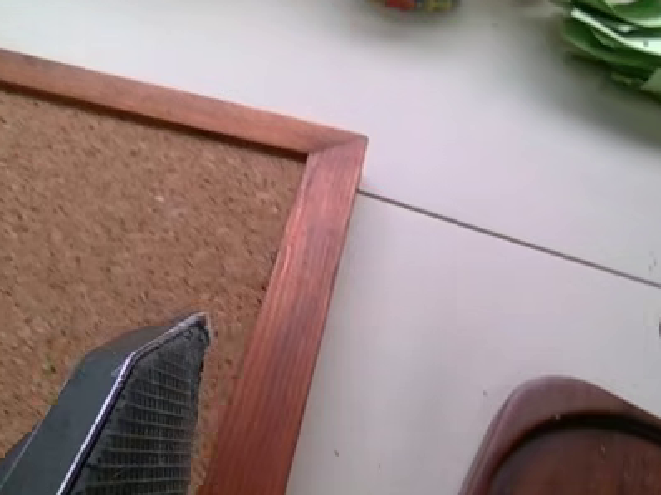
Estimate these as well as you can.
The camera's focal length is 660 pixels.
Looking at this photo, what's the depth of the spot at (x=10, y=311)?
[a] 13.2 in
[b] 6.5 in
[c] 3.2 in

[b] 6.5 in

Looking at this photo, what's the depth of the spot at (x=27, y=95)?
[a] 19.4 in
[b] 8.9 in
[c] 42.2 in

[b] 8.9 in

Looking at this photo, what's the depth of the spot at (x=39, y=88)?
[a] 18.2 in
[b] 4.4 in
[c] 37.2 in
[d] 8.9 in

[d] 8.9 in

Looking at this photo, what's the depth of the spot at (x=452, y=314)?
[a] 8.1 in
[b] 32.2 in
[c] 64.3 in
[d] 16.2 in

[a] 8.1 in

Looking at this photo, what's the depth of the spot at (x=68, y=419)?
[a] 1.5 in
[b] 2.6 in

[b] 2.6 in

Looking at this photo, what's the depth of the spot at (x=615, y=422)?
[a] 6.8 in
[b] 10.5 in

[a] 6.8 in

